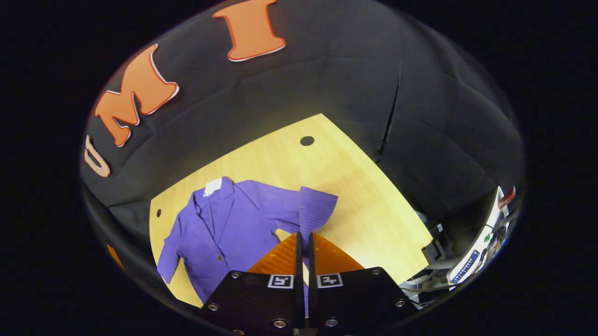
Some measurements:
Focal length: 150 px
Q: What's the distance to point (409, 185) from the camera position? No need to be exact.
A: 85 centimetres
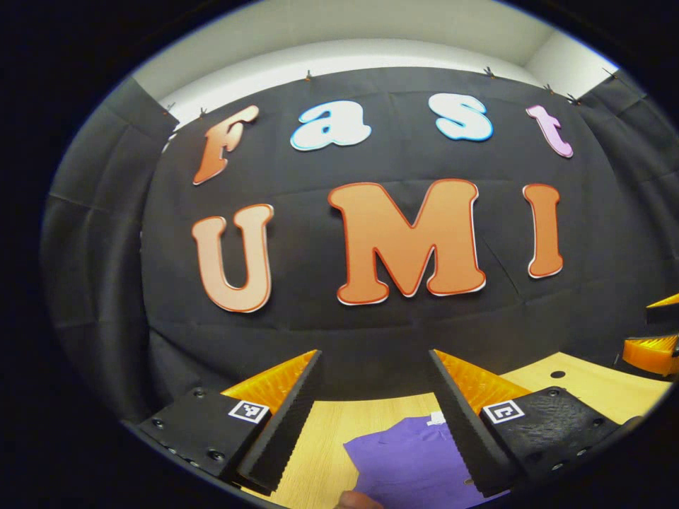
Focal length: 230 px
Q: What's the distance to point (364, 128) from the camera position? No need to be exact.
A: 60 centimetres
